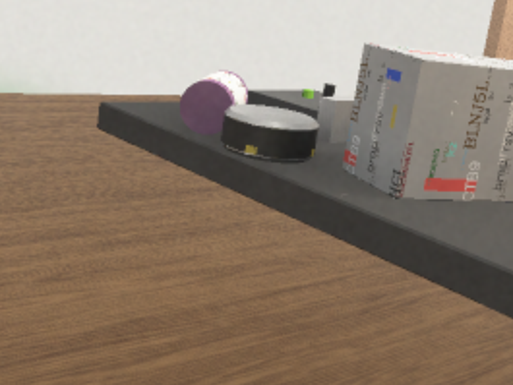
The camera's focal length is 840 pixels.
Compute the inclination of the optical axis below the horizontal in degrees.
15°
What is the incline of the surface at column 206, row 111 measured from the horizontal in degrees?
90°
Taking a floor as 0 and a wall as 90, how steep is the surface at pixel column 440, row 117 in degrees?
90°
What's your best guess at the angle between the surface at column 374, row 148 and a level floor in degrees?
90°
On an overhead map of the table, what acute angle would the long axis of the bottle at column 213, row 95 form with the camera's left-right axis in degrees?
82°
